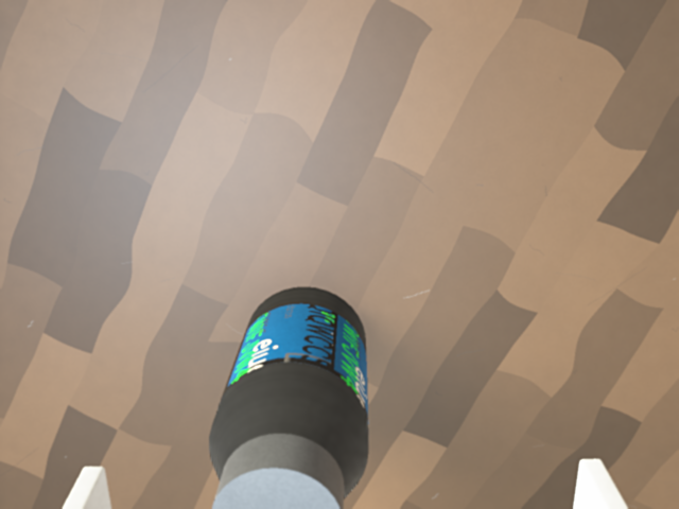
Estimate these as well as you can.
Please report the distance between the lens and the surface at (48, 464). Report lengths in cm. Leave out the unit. 25.8
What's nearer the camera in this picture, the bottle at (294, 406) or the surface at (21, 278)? bottle at (294, 406)
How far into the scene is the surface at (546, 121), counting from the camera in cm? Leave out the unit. 21.0
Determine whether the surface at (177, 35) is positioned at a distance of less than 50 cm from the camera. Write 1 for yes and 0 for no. 1
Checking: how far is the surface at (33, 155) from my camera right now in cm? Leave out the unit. 21.8
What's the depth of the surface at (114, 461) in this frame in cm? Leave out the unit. 25.6
